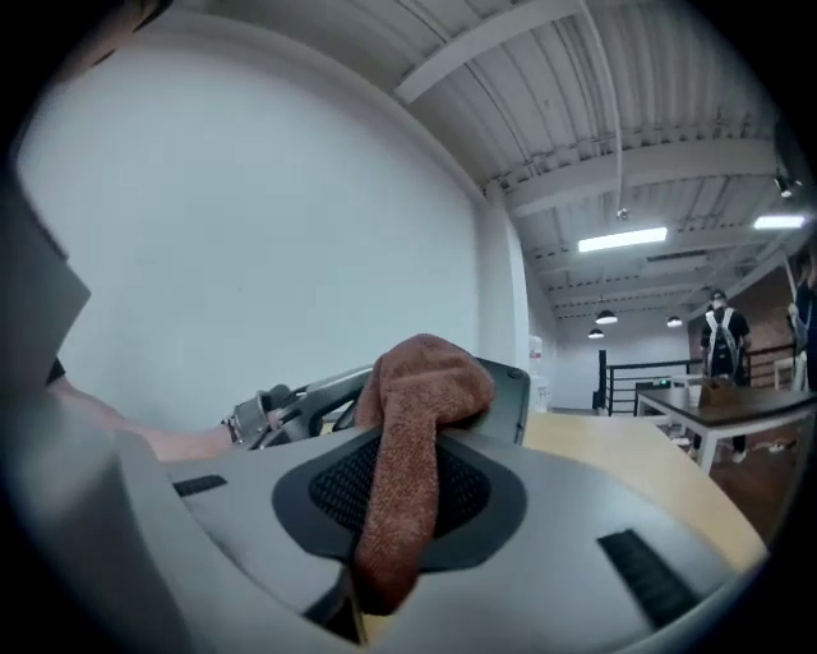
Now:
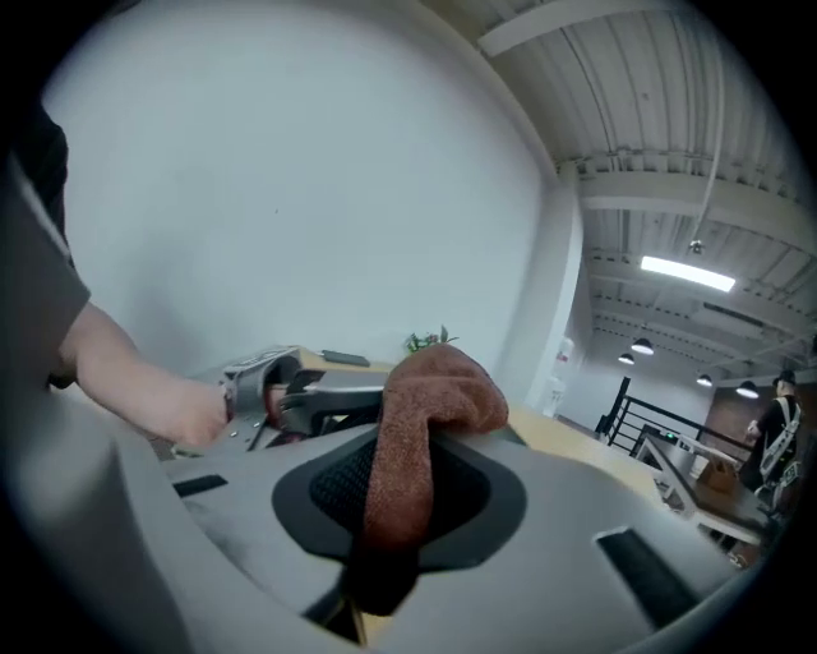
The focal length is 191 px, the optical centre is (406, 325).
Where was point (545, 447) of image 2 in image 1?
[545, 441]
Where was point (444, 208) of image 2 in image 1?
[391, 253]
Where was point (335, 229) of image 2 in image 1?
[296, 293]
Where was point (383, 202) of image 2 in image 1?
[335, 259]
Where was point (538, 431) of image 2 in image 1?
[535, 426]
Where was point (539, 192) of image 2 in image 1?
[471, 216]
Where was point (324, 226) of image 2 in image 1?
[286, 292]
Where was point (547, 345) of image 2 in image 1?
[516, 348]
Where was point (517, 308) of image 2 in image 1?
[480, 323]
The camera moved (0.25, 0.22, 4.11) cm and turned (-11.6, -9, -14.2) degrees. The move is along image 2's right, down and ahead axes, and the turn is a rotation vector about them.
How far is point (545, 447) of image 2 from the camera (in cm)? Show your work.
Same point in image 1: (545, 441)
Lens distortion: too large to triangulate
Depth ≈ 43.6 cm
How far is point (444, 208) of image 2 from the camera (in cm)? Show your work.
Same point in image 1: (391, 253)
Lens distortion: too large to triangulate
Depth ≈ 78.6 cm
